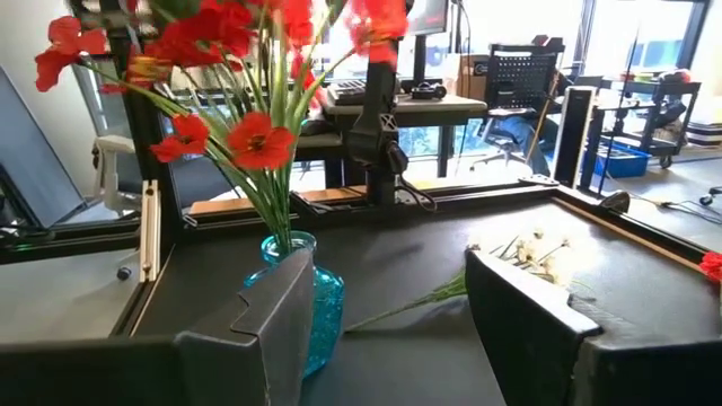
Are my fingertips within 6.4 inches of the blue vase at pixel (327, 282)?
no
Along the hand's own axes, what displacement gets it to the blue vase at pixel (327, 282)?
left: 1.8 inches; down: 4.5 inches; forward: 6.7 inches
